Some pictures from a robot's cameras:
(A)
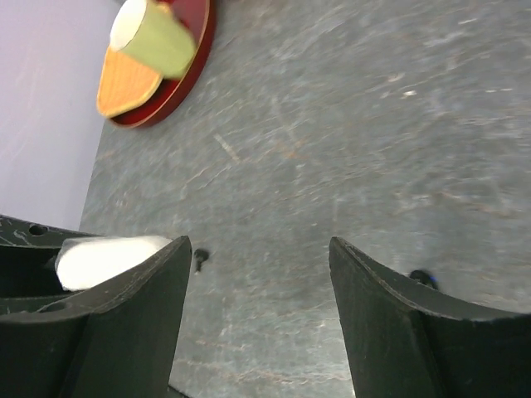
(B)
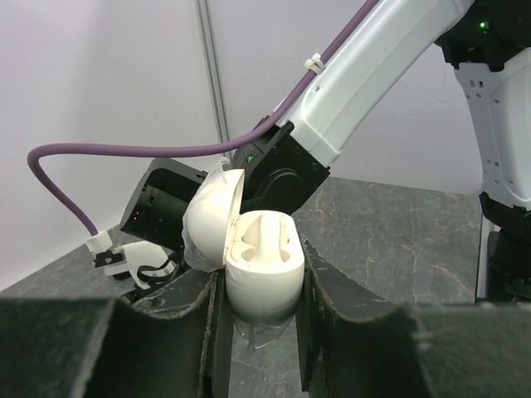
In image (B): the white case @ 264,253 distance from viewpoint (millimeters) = 98
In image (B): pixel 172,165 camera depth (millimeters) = 265
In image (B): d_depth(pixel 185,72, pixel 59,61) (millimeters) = 263
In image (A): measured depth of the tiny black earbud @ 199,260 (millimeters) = 412
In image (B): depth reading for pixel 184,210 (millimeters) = 264
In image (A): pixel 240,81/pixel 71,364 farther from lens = pixel 240,81
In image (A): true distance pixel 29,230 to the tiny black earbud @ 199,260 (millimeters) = 238
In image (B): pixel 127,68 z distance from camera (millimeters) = 741
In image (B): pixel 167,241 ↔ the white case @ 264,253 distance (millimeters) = 187
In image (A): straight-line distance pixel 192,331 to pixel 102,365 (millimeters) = 362
